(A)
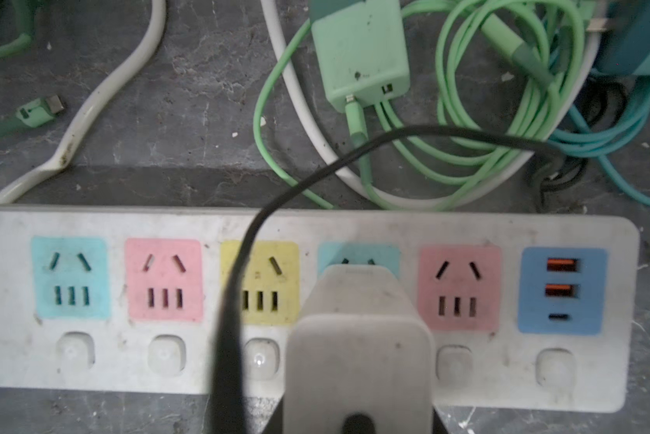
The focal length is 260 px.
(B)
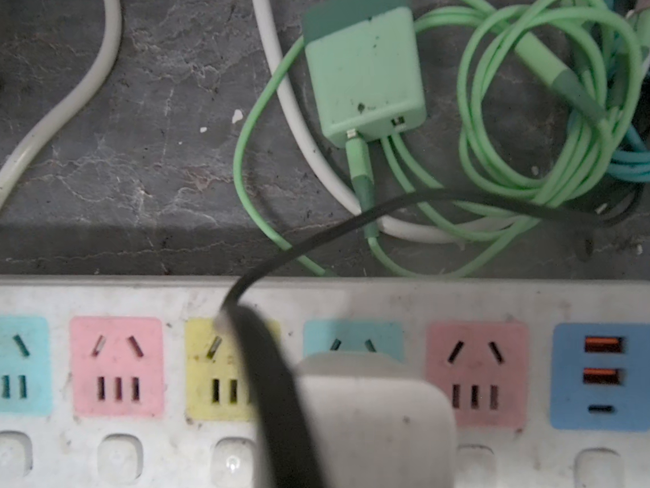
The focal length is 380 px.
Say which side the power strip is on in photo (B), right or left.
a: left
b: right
a
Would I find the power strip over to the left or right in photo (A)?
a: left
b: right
b
